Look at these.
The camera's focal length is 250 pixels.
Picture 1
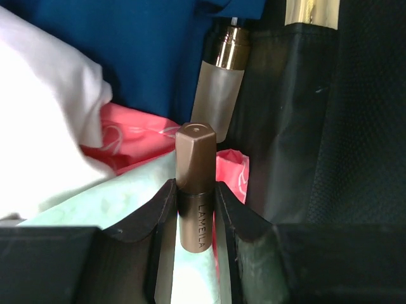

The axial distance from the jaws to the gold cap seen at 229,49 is 10.3 centimetres.
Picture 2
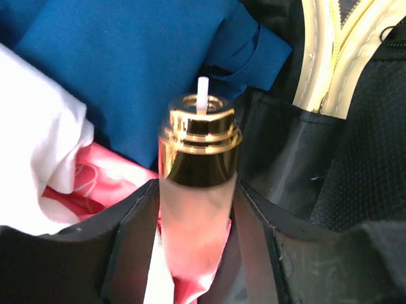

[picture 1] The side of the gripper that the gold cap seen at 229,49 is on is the right.
